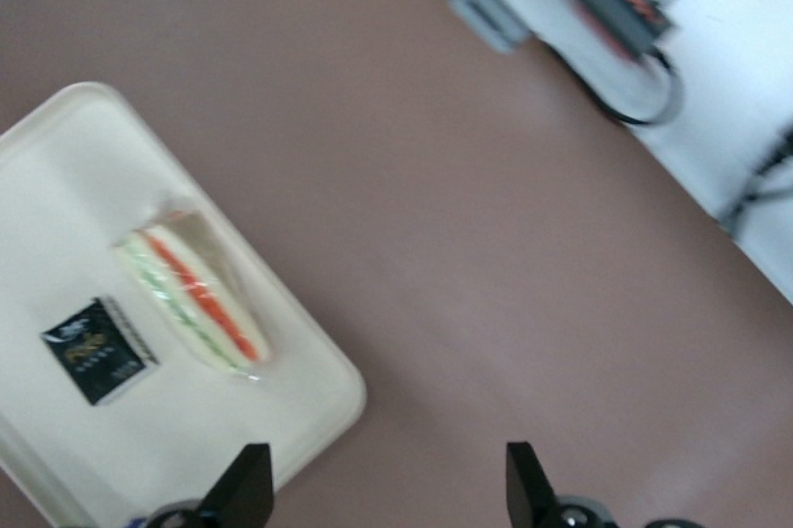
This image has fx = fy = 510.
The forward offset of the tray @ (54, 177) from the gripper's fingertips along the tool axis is 29 cm.
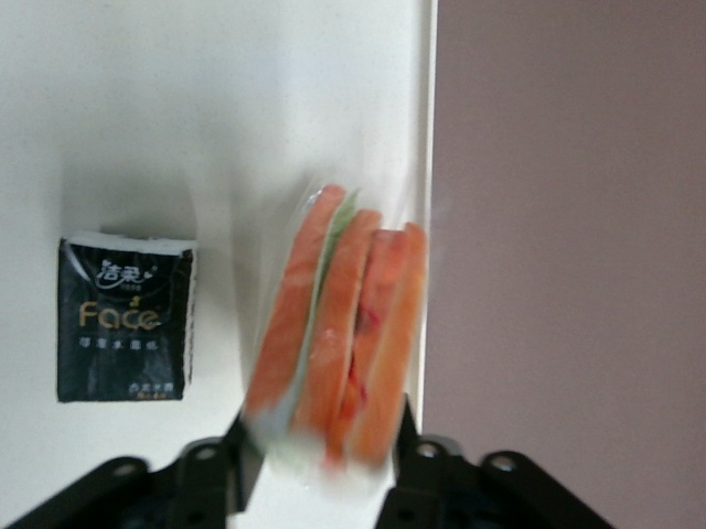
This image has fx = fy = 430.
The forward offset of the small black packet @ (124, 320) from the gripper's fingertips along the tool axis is 3 cm.
